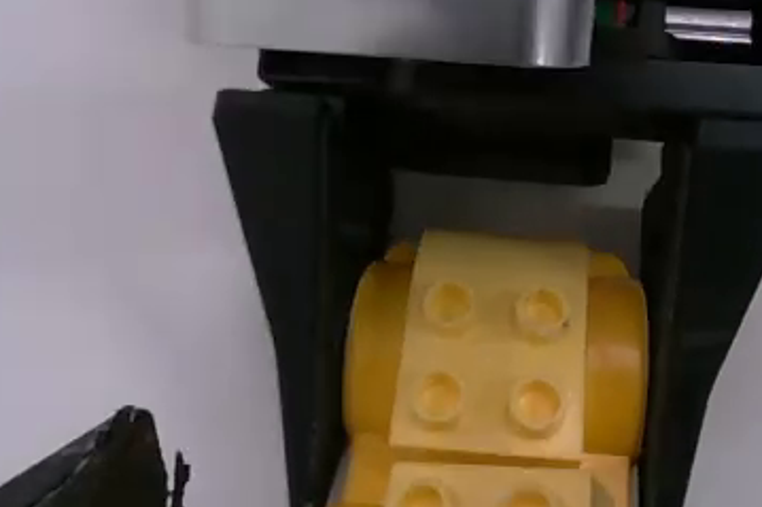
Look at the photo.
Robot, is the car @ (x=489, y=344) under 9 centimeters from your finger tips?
yes
